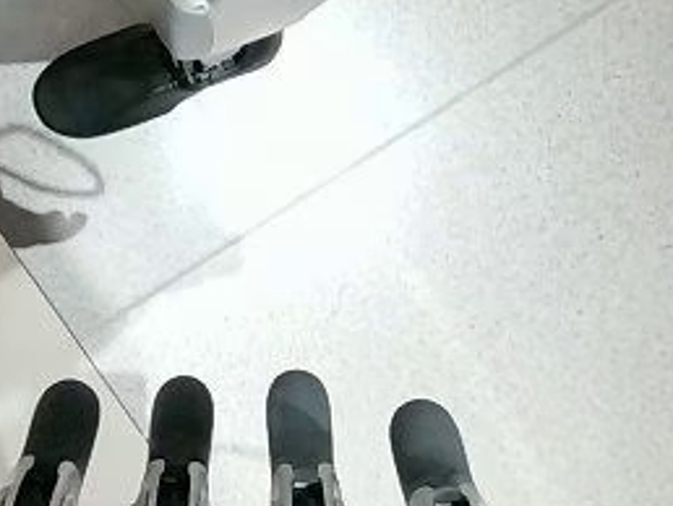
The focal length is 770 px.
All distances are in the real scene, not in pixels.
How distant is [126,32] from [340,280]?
9.07 inches

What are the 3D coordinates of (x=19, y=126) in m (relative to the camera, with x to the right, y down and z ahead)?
(-0.216, -0.088, 0.509)

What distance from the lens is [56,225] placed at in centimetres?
52.3

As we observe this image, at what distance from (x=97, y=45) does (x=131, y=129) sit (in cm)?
5.9

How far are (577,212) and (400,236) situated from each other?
0.13 metres

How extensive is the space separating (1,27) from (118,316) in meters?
0.21

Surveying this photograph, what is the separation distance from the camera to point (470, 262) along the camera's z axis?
59.9cm

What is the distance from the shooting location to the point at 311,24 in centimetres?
55.4

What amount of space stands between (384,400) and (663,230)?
0.790 feet

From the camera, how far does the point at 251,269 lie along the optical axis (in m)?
0.56

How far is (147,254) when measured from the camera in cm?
54.2

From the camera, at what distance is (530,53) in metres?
0.59

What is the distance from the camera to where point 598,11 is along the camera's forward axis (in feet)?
1.97

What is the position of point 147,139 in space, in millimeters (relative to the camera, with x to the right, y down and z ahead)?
(-132, -81, 534)

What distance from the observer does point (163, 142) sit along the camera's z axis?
53.7 cm

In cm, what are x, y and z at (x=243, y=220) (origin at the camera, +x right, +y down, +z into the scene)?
(-6.7, -2.4, 55.7)

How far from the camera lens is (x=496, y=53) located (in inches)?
23.09

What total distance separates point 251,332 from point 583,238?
25.4cm
